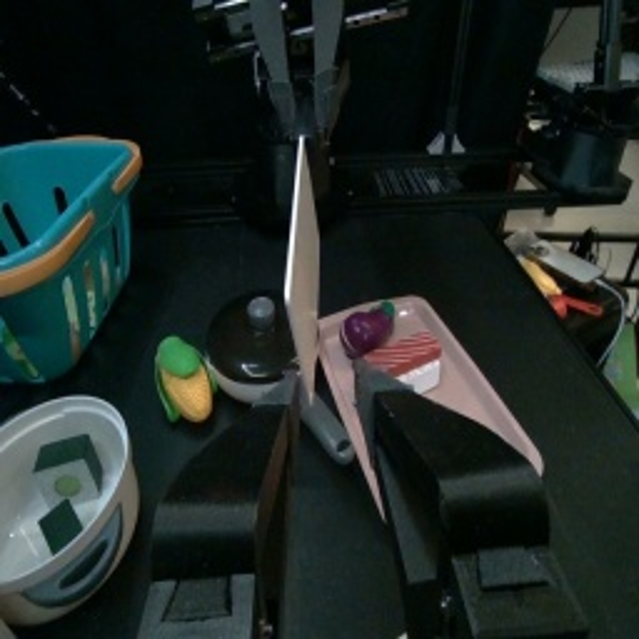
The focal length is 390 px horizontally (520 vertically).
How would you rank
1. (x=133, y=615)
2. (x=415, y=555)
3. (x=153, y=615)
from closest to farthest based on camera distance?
(x=153, y=615) < (x=415, y=555) < (x=133, y=615)

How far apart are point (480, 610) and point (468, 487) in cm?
1.5

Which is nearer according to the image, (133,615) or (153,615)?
(153,615)

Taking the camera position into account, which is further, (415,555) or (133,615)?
(133,615)

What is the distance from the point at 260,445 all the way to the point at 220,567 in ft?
0.09

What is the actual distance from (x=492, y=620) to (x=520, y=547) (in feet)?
0.04

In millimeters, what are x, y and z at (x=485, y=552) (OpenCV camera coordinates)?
(32, 32, 71)

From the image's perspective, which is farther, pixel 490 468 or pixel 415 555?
pixel 415 555

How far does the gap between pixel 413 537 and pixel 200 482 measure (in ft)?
0.20

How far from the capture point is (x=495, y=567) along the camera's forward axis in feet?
0.23

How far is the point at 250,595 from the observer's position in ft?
0.23

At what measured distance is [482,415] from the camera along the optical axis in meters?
0.37

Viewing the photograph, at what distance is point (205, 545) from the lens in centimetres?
7.0

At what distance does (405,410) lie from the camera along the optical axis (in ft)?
0.34

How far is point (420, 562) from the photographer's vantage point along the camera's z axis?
10.2cm

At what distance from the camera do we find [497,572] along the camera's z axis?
0.07 meters

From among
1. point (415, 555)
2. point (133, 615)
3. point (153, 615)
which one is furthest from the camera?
point (133, 615)

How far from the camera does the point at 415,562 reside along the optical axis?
102mm

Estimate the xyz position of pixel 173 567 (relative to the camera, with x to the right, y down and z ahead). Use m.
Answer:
(-0.025, 0.033, 0.070)

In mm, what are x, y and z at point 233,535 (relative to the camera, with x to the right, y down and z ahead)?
(-14, 29, 70)

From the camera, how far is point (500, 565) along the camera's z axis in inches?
2.75

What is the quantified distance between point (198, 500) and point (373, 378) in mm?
67
